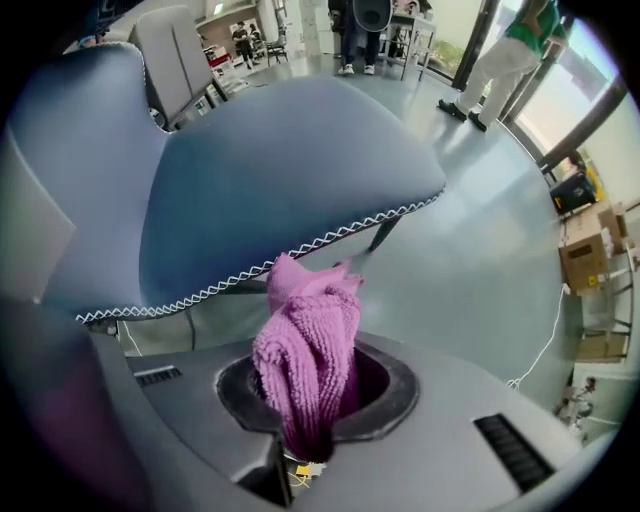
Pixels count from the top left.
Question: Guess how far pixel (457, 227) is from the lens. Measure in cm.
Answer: 55.2 cm

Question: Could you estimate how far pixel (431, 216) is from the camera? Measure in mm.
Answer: 571 mm

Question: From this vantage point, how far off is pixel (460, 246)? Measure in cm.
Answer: 53.2 cm

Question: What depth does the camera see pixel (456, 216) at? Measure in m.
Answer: 0.564 m

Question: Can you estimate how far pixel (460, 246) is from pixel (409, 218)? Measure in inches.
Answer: 11.1 in

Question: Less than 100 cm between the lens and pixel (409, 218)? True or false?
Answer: true

